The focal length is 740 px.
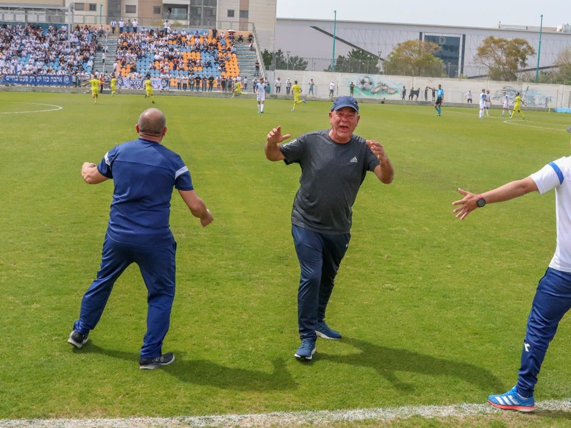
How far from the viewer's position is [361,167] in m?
6.07

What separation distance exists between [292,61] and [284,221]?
225 ft

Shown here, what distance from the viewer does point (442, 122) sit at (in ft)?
122

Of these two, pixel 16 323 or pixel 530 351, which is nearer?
pixel 530 351

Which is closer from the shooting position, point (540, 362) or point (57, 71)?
point (540, 362)

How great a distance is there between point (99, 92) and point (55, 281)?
49617mm

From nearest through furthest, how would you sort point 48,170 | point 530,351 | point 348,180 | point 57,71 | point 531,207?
point 530,351, point 348,180, point 531,207, point 48,170, point 57,71

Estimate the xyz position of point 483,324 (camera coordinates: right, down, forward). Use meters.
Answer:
(1.89, 1.06, 7.03)

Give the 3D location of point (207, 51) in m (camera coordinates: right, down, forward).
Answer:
(-7.61, -15.87, 72.86)

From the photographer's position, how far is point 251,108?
42.7m

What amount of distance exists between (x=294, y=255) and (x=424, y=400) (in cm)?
455

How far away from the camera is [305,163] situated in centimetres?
611

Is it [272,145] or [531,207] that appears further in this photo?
[531,207]

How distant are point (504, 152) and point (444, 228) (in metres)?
12.6

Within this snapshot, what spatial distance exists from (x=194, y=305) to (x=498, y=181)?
35.5 feet

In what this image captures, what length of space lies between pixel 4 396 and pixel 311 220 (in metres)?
2.59

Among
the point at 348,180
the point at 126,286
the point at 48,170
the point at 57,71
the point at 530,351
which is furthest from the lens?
the point at 57,71

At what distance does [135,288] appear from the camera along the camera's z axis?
7.99m

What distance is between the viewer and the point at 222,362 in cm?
601

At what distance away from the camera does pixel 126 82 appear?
2435 inches

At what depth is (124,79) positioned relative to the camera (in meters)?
61.8

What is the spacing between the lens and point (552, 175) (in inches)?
193

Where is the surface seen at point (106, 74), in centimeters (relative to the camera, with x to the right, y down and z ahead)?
(-1570, -1223, 6587)
